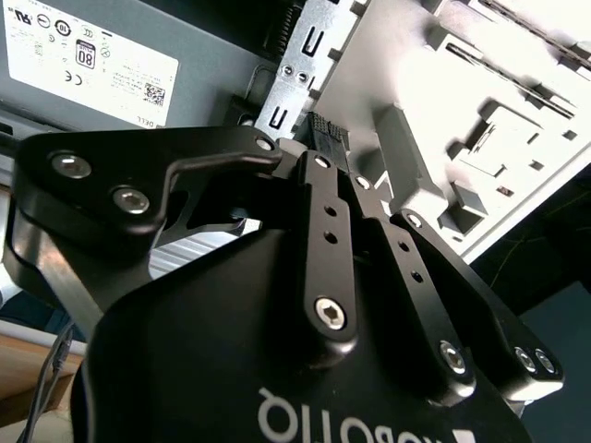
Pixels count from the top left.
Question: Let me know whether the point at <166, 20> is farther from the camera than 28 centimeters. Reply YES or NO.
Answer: NO

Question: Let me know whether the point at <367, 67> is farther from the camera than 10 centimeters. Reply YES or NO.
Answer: YES

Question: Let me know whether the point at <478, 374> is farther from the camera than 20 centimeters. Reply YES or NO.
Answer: NO

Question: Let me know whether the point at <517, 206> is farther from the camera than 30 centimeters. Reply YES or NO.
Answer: YES

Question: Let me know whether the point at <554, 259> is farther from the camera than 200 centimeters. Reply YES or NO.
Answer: NO

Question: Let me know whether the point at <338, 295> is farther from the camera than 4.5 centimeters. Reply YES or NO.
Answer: YES

